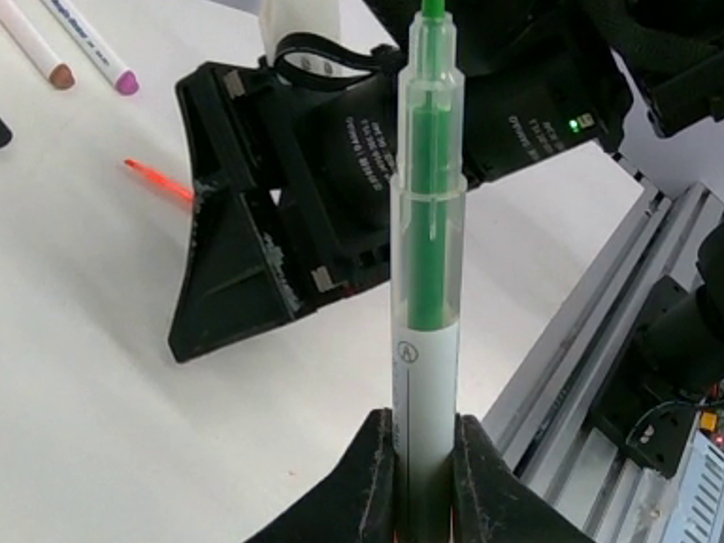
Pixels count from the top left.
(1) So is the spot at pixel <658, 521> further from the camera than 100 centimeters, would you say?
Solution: Nope.
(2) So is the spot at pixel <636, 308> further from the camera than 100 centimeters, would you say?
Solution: Nope.
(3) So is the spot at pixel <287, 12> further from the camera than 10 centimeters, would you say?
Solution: Yep.
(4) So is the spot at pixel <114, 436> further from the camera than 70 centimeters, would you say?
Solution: Nope.
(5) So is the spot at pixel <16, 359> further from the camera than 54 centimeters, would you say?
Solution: Nope.
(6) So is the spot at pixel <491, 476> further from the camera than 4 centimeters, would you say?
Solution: Yep.
